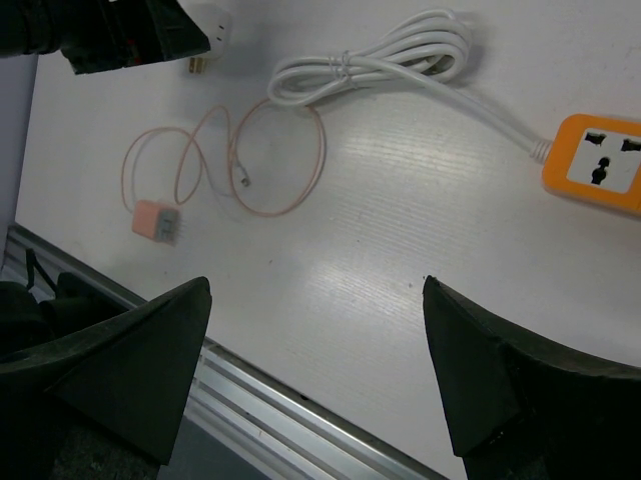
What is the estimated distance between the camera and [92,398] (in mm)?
77

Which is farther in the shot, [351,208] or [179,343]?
[351,208]

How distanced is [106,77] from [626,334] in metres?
0.655

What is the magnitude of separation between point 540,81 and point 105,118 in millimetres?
539

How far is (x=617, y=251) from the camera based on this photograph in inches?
10.14

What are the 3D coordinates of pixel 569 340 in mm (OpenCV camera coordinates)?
(168, 71, 271)

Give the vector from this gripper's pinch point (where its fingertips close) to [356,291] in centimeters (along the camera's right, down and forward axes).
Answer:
(3.0, 2.9, 20.3)

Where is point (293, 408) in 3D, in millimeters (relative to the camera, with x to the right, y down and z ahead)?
(-34, 167, 384)

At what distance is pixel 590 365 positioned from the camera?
6.8 centimetres

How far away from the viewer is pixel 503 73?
293 mm

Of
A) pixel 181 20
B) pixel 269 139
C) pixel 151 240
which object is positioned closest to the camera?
pixel 181 20

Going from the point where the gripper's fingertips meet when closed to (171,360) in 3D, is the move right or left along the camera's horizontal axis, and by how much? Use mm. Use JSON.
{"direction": "left", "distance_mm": 40}

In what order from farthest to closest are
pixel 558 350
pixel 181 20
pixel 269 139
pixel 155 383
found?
1. pixel 269 139
2. pixel 181 20
3. pixel 155 383
4. pixel 558 350

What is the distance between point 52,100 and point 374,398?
0.663m

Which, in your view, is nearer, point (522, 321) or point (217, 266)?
point (522, 321)

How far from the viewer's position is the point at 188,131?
462 millimetres

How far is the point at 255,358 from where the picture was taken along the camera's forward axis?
0.409m

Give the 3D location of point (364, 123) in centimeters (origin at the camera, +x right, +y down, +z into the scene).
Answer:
(3.2, -10.2, 34.9)

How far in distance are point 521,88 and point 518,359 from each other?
27.3 cm

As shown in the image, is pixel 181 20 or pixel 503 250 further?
pixel 181 20

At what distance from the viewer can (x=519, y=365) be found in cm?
7.2

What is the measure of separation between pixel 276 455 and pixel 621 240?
1.165ft

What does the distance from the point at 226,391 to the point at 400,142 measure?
1.040ft

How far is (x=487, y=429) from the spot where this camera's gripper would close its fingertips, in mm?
79

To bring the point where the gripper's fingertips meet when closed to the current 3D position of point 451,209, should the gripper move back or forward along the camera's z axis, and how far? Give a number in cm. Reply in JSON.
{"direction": "forward", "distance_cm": 16.3}

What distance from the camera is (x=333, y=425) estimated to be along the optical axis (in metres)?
0.363

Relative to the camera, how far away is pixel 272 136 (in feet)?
1.312
